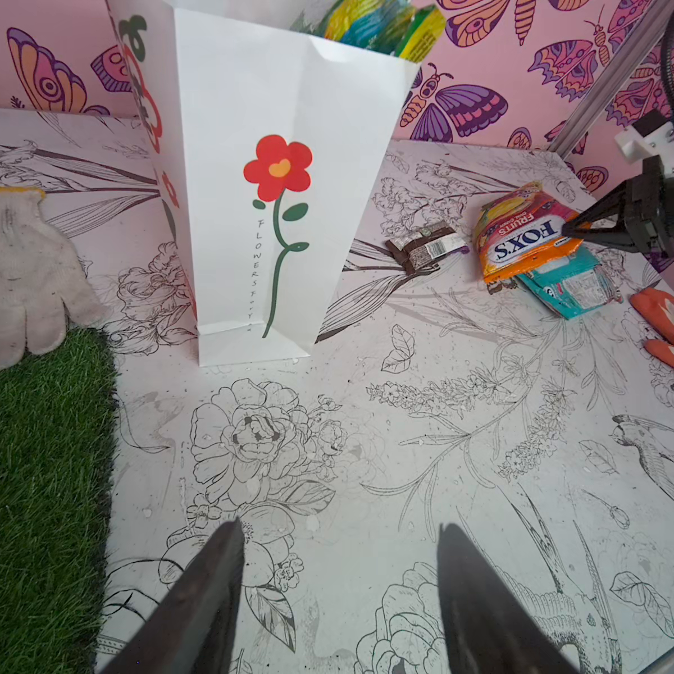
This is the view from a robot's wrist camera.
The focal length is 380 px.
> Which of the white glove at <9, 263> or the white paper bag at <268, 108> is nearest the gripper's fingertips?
white paper bag
